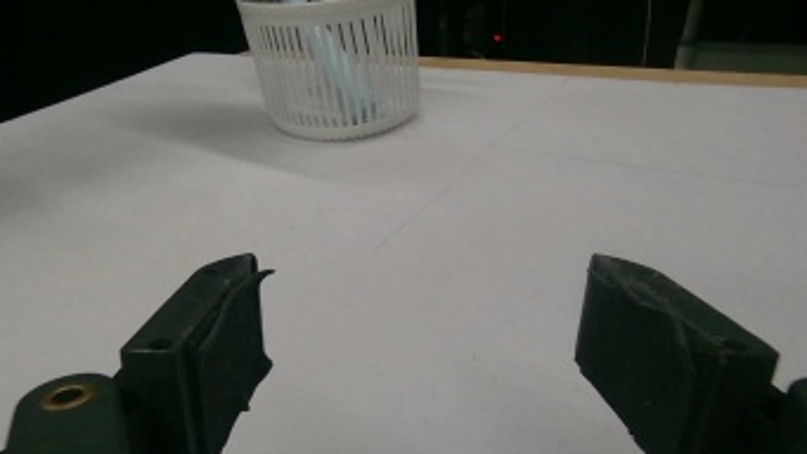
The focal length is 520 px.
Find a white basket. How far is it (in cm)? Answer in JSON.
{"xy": [330, 43], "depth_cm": 32.5}
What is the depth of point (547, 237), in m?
0.246
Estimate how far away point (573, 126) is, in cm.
34.5
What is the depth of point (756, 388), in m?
0.068
